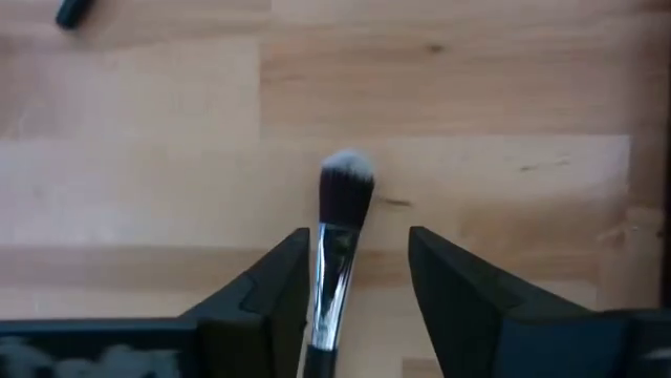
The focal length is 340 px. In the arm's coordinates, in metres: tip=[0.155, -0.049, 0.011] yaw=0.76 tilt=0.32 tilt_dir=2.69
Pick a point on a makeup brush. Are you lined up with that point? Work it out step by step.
Makeup brush: pixel (339, 252)
Where the gripper would land: (367, 230)
Error right in the image: about -0.010 m
Error up in the image: about -0.007 m
Image right, in the arm's axes = (cos(yaw), sin(yaw)) = (cos(0.76), sin(0.76)) = (0.725, 0.689)
Image up, in the arm's axes = (-sin(yaw), cos(yaw)) = (-0.689, 0.725)
Move = error right * image right + error up * image up = -0.010 * (0.725, 0.689) + (-0.007) * (-0.689, 0.725) = (-0.002, -0.012) m
Target = tip + move = (0.155, -0.049) + (-0.002, -0.012) = (0.153, -0.061) m
Distance to move = sqrt((-0.002)^2 + (-0.012)^2) = 0.012 m
Lined up (within 0.02 m)? 0.012 < 0.02, so yes
